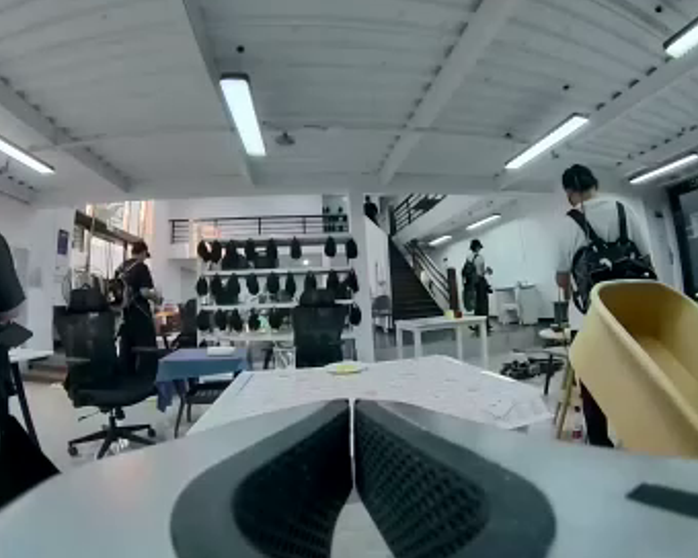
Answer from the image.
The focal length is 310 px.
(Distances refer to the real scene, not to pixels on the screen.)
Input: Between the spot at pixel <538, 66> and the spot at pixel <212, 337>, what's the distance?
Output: 14.2 feet
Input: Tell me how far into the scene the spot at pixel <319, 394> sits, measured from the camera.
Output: 2.8 feet
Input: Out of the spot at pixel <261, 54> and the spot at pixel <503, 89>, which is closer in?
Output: the spot at pixel <261, 54>
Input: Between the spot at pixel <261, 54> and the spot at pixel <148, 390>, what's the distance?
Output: 8.4 feet
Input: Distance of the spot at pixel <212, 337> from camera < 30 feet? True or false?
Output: true
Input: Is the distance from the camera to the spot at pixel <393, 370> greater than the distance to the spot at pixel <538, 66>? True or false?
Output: false
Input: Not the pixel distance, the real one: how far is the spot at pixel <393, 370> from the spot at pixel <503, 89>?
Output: 9.4 feet
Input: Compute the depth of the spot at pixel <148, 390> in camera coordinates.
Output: 6.2 feet
